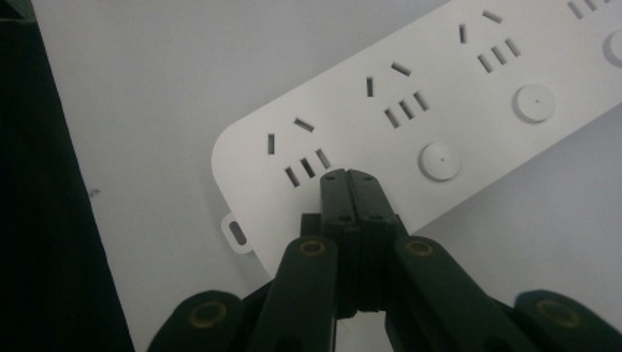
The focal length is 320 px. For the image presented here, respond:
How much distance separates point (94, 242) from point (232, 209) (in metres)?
0.082

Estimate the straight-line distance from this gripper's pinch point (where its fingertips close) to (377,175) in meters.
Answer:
0.017

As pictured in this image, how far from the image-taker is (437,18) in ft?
0.402

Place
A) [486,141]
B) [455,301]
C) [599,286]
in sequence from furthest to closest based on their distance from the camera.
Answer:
[599,286]
[486,141]
[455,301]

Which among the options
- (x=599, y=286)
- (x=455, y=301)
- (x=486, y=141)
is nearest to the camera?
(x=455, y=301)

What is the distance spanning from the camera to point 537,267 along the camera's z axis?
0.140m

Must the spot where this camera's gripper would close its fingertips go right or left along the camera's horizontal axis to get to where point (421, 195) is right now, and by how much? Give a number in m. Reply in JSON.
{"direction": "right", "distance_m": 0.031}

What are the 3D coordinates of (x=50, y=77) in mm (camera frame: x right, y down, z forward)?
(-133, -51, 162)

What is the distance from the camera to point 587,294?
0.456 ft

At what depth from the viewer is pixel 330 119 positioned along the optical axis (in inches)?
4.62

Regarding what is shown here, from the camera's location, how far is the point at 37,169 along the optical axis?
0.155 metres

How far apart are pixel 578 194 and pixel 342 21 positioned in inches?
5.38

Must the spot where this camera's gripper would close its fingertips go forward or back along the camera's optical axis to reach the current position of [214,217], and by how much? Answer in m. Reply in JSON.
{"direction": "forward", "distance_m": 0.030}

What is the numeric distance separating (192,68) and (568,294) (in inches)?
7.84

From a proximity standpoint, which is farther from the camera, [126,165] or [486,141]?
[126,165]

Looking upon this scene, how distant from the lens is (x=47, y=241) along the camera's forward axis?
0.484 ft

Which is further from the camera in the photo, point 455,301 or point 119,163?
point 119,163

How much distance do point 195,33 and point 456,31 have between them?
11.8cm

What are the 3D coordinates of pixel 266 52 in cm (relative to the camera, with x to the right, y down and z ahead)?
(-2.1, -6.0, 15.4)

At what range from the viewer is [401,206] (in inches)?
4.43

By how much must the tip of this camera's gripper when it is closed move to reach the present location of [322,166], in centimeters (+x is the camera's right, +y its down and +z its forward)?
(-0.5, -1.0, 0.3)

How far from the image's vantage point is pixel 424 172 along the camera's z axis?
4.47 inches

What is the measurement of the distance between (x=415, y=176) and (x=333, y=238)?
0.181 ft

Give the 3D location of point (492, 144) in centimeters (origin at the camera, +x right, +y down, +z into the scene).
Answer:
(6.6, -1.1, 11.6)

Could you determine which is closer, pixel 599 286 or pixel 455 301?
pixel 455 301

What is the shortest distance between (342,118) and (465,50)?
0.178 feet

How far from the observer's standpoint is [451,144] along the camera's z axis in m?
0.116
